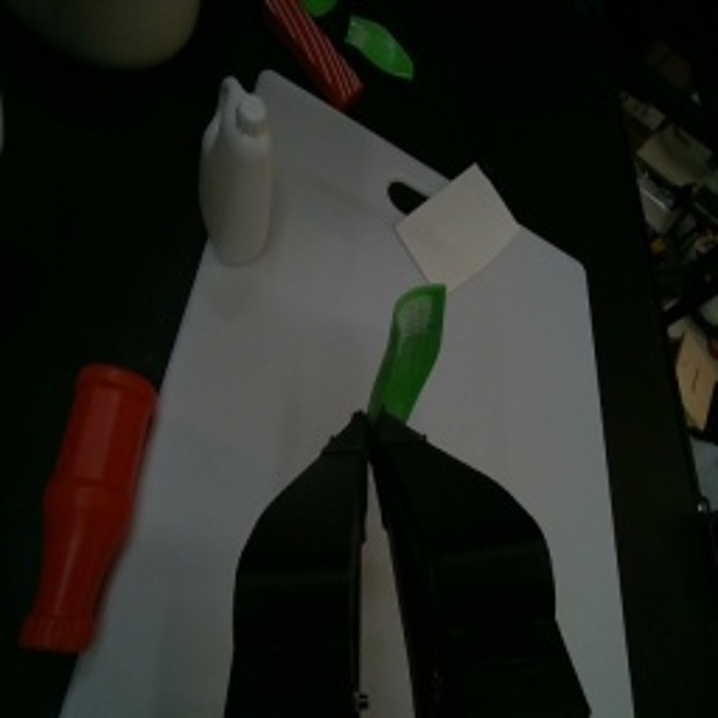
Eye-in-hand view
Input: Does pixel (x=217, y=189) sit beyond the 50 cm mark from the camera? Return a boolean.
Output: False
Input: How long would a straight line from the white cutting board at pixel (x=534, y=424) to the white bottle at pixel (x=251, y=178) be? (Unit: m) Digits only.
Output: 0.209
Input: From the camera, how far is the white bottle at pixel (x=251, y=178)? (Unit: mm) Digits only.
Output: 188
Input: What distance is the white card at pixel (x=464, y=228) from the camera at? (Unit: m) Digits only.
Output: 0.314
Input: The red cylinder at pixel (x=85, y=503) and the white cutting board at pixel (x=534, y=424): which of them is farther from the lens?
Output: white cutting board
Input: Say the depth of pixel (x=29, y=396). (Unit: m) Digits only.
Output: 0.179
